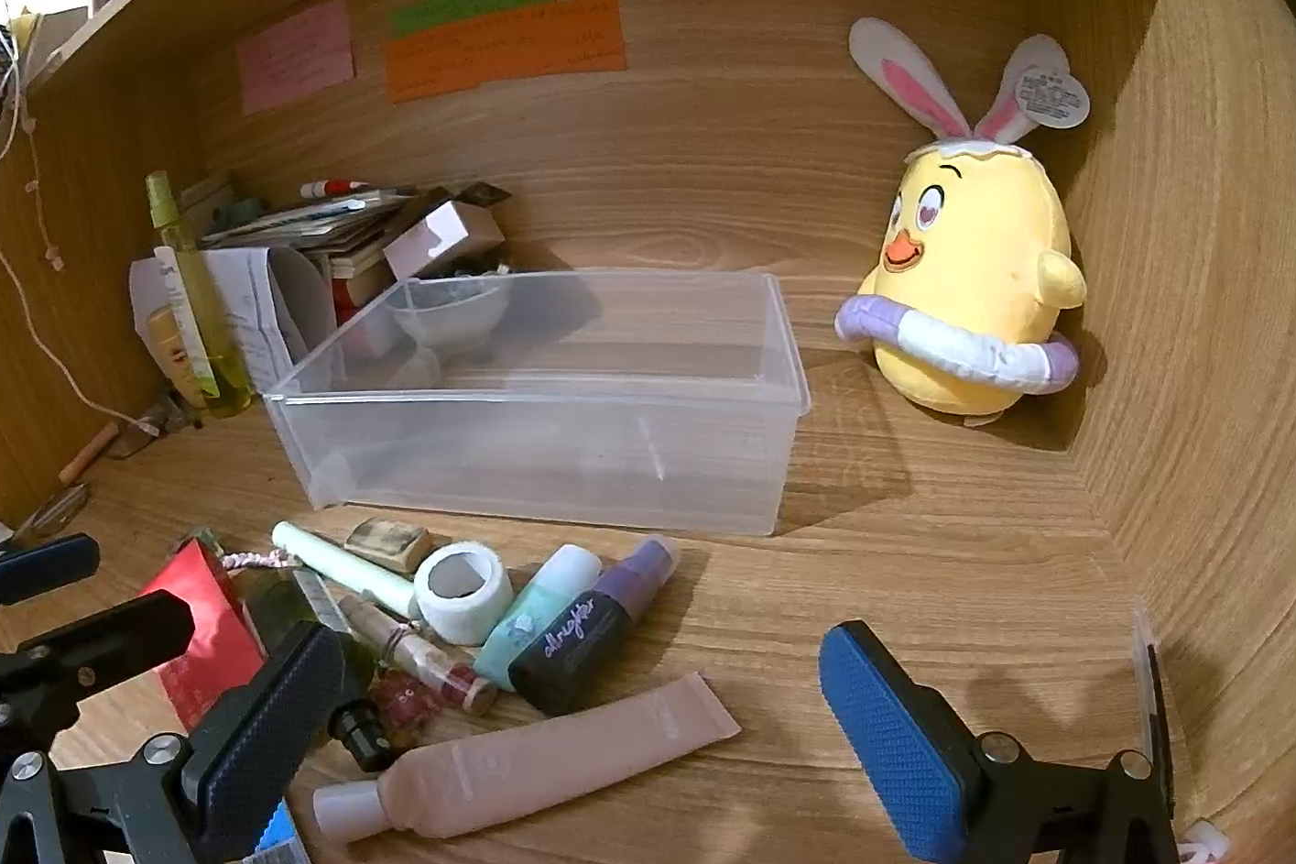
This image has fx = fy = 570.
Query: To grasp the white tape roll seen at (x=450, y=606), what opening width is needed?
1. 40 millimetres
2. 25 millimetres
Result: 1.
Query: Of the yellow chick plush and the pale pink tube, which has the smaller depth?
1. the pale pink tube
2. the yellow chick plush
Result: 1.
